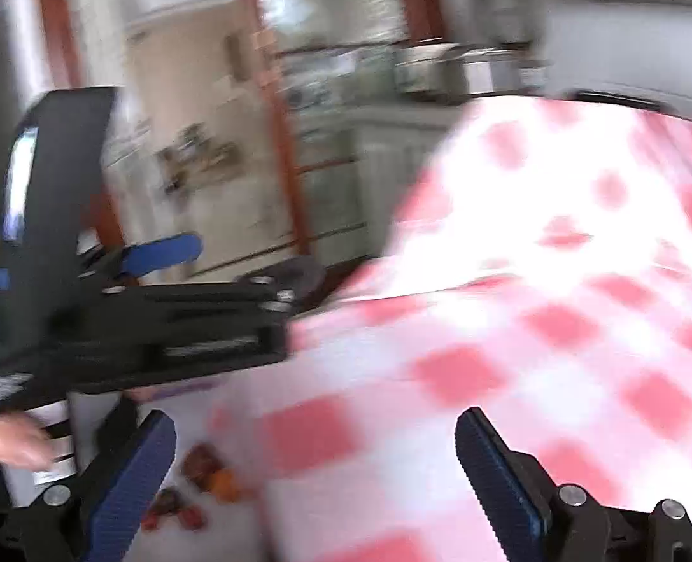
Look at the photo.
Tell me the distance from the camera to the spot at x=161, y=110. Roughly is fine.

It's 75 inches away.

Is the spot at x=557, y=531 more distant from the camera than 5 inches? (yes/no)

No.

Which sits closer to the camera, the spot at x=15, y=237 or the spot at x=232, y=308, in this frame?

Closer: the spot at x=15, y=237

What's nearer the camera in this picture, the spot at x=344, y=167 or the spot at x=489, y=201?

It looks like the spot at x=489, y=201 is nearer.

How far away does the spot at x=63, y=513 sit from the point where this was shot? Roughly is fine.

It's roughly 2 inches from the lens.

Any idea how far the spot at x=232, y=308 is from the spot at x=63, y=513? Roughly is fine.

Around 4 inches.

